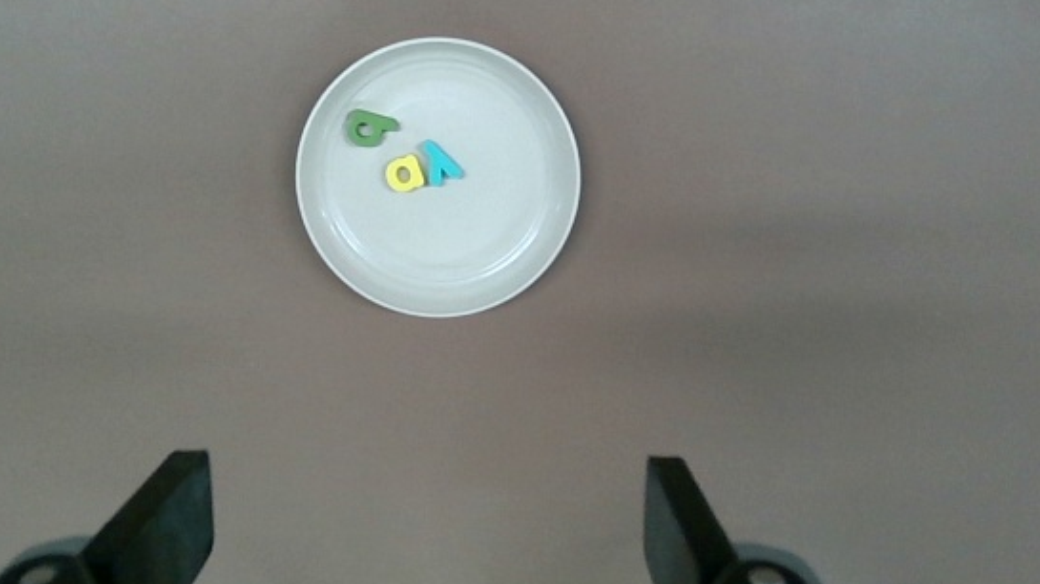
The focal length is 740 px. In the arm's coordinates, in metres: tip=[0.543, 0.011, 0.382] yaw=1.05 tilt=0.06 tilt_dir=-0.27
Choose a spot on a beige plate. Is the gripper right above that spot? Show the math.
Beige plate: pixel (481, 249)
Where the gripper would land: (456, 197)
Gap right in the image ≈ 0.019 m
Gap up in the image ≈ -0.039 m
Image right, in the arm's axes = (cos(yaw), sin(yaw)) = (cos(1.05), sin(1.05)) = (0.498, 0.867)
Image up, in the arm's axes = (-sin(yaw), cos(yaw)) = (-0.867, 0.498)
Move = gap right * image right + gap up * image up = 0.019 * (0.498, 0.867) + (-0.039) * (-0.867, 0.498) = (0.043, -0.003) m
New position = tip + move = (0.543, 0.011) + (0.043, -0.003) = (0.586, 0.008) m
Length of the move = sqrt(0.043^2 + (-0.003)^2) = 0.043 m
Lined up (within 0.02 m)? 0.043 >= 0.02, so no
